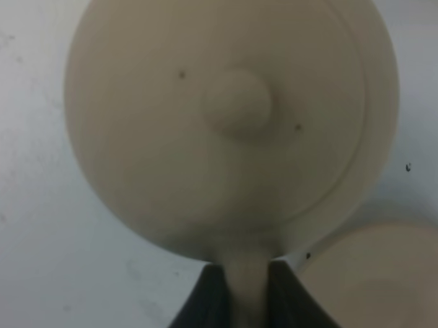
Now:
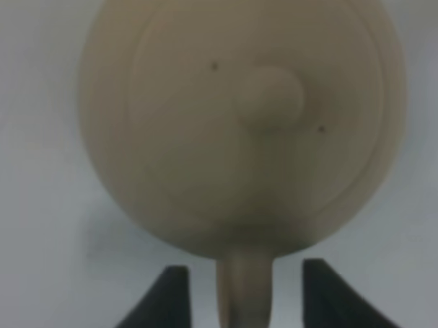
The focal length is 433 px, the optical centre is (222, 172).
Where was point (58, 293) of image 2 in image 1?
out of view
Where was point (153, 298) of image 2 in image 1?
on the gripper
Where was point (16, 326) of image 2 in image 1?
out of view
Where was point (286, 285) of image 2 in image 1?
out of view
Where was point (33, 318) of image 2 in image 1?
out of view
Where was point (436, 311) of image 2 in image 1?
out of view
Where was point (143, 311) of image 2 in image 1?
on the gripper
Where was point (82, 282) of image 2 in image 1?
out of view
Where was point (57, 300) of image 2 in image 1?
out of view
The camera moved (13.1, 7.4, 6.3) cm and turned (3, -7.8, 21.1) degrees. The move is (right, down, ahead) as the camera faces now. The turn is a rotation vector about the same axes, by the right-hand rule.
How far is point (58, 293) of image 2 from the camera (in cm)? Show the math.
Same point in image 1: out of view, so can't triangulate
Estimated depth ≈ 17.6 cm
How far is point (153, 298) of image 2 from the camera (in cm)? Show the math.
Same point in image 1: it moves with the camera, so can't triangulate
Estimated depth ≈ 9.8 cm
